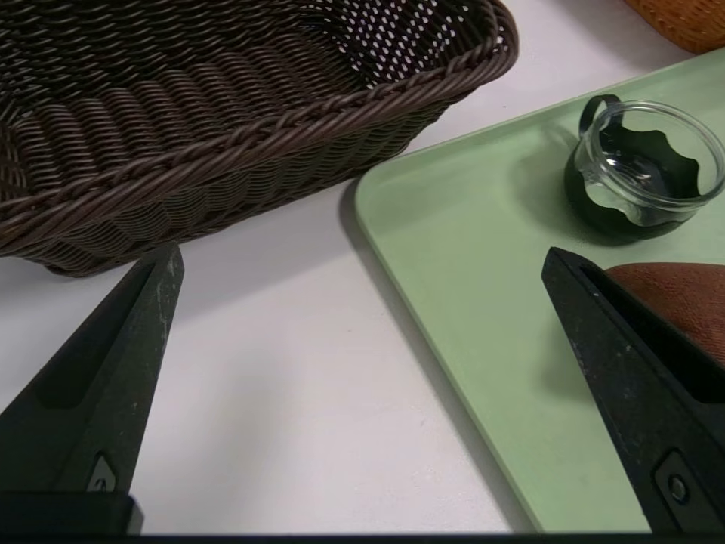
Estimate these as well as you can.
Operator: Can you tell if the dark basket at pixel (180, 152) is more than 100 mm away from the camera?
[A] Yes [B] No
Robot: A
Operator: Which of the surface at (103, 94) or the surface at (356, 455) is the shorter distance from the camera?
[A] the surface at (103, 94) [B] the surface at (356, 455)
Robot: B
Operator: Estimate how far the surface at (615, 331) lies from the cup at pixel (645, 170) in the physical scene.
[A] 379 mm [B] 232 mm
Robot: B
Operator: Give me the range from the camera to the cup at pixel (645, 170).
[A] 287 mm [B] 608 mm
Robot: A
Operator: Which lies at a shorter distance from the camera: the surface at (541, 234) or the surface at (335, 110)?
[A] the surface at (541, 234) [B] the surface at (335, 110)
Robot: B
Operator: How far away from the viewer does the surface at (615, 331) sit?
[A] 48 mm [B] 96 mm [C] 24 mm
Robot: B
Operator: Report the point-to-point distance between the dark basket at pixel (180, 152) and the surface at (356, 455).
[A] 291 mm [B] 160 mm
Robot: B
